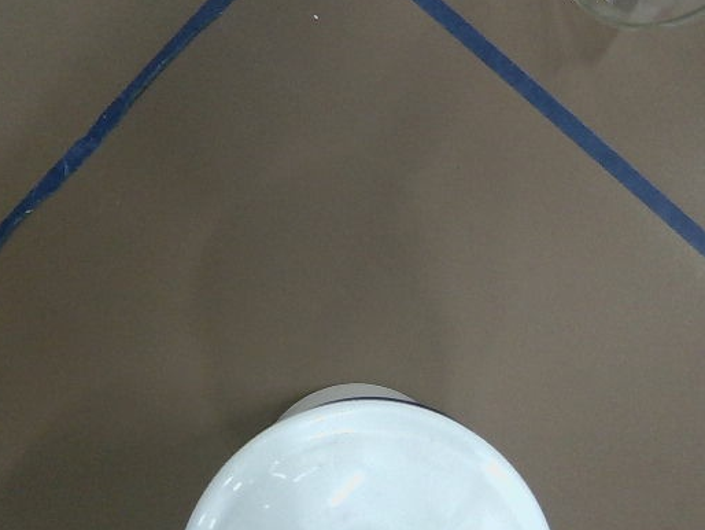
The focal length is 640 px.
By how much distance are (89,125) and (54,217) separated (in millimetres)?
48

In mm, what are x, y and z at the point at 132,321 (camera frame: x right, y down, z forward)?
(-107, 28, 305)

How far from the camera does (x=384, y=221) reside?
1.029 feet

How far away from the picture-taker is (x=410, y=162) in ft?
1.04

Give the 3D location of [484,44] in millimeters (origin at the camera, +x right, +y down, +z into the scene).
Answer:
(66, -109, 321)

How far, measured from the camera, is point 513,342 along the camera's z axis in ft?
1.03

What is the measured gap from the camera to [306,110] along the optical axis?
316 millimetres

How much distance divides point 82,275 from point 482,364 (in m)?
0.20

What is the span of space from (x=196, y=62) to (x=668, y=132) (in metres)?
0.24

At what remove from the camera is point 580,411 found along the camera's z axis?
31.2 centimetres

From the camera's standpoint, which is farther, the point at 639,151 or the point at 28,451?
the point at 639,151

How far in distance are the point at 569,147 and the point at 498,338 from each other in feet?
0.33

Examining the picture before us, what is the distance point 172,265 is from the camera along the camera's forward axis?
0.31 meters

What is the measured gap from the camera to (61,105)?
31.1 cm

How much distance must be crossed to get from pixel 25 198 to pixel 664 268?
31.5 cm

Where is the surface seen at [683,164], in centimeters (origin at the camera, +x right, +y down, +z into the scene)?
(16.4, -5.0, 32.1)

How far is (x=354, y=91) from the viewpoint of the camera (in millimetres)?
317

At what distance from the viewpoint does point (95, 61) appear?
1.028ft

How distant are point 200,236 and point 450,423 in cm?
16.9
